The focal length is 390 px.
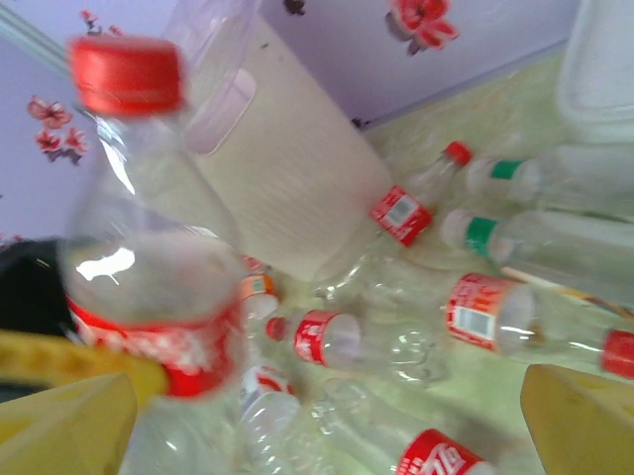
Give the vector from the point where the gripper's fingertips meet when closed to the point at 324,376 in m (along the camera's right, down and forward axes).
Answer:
(0.004, 0.129, 0.367)

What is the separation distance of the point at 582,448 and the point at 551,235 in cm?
28.0

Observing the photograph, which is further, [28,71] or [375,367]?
[28,71]

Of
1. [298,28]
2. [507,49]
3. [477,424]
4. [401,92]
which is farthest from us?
[401,92]

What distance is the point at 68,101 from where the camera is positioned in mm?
759

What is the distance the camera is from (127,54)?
4.09 inches

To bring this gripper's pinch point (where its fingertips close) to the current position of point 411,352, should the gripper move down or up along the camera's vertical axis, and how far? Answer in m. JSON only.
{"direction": "down", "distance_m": 0.066}

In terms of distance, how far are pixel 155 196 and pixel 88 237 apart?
27mm

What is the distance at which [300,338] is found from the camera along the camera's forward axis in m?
0.430

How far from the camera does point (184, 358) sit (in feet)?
0.465

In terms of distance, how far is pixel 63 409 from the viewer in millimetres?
73

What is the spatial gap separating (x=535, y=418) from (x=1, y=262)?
8.64 inches

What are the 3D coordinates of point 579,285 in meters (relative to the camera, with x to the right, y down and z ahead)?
(0.185, 0.034, 0.272)

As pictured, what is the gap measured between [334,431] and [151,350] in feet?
1.078

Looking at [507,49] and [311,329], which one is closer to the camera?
[311,329]

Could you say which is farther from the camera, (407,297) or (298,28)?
(298,28)

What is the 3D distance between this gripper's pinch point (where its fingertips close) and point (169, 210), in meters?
0.079

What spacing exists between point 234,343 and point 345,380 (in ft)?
1.025

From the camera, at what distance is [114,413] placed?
0.087 m

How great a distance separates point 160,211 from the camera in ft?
0.419

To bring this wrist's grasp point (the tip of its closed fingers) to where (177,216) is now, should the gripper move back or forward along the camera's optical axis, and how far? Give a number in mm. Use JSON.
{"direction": "forward", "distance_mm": 39}

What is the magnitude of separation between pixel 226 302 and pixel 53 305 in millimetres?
116

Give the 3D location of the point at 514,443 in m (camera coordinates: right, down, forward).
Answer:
(0.152, 0.160, 0.297)

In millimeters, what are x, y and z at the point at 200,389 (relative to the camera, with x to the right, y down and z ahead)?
(-47, 60, 151)

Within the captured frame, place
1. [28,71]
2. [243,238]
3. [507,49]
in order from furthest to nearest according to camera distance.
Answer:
[28,71], [507,49], [243,238]

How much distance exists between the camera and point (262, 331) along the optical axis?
586 millimetres

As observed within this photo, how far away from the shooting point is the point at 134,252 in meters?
0.126
